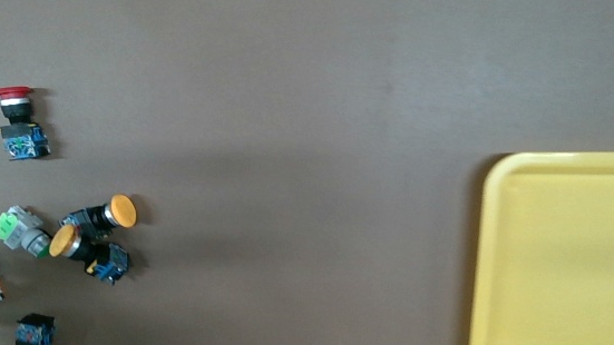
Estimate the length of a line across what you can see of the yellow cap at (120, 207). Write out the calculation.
Physical size ≈ 3.7 cm
Edges: (111, 198), (135, 222)
Size in pixels = sqrt((135 - 111)^2 + (222 - 198)^2) = 34 px
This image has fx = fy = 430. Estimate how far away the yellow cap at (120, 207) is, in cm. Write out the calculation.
Depth = focal length * physical size / size in pixels = 430 * 3.7 / 34 = 46.8 cm
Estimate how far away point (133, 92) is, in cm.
47.2
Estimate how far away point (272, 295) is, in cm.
50.2
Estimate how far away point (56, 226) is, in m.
0.519
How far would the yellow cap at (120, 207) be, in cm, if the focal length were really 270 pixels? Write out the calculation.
Depth = focal length * physical size / size in pixels = 270 * 3.7 / 34 = 29.4 cm
